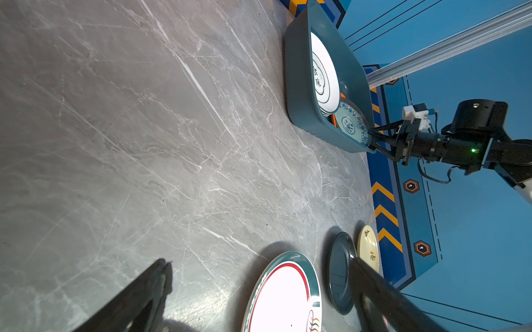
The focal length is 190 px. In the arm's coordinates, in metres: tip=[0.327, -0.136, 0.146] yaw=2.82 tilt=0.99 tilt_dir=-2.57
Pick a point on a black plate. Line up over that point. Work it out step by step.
Black plate: at (342, 251)
Spot straight below the gripper: (165, 242)
Error right in the picture ≈ 0.388 m
Error up in the picture ≈ -0.056 m
Picture right, in the arm's axes = (cos(yaw), sin(yaw)) = (cos(2.82), sin(2.82)) = (-0.949, 0.316)
Picture up, in the arm's axes = (-sin(yaw), cos(yaw)) = (-0.316, -0.949)
Move = error right · picture right + error up · picture up = 0.388 · (-0.949, 0.316) + (-0.056) · (-0.316, -0.949) = (-0.351, 0.176) m
Goal = tip + move = (0.327, -0.136) + (-0.351, 0.176) = (-0.024, 0.040) m
Distance to move = √((-0.351)² + 0.176²) = 0.393 m
Lined up before the move (within 0.02 m)? 0.393 ≥ 0.02, so no
